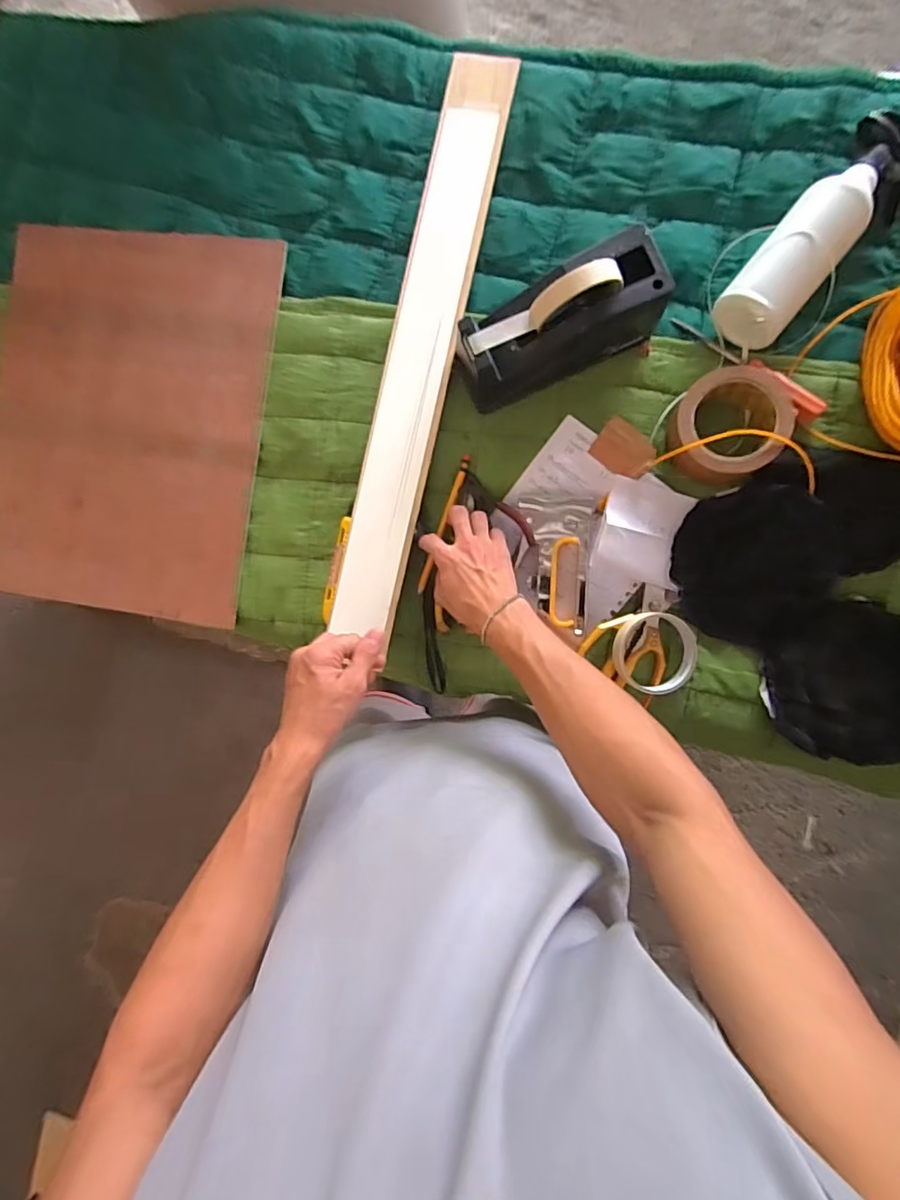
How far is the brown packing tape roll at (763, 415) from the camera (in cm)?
54.8
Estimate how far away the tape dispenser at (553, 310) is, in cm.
54.6
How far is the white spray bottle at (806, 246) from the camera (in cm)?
53.6
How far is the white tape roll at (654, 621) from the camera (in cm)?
57.3
